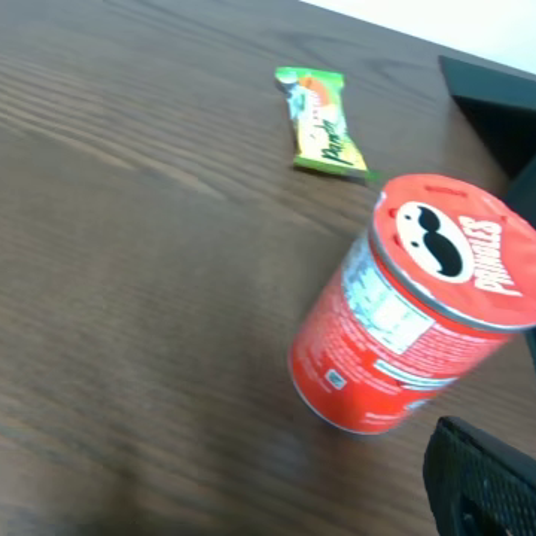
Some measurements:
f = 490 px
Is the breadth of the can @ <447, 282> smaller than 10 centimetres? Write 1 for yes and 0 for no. 1
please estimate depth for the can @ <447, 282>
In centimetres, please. Looks like 16.1 centimetres.
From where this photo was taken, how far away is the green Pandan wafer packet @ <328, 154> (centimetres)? The camera is 32.8 centimetres from the green Pandan wafer packet @ <328, 154>.
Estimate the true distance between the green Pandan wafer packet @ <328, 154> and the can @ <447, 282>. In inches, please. 7.4 inches or so.
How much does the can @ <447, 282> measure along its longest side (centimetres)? My estimate is 11.5 centimetres.
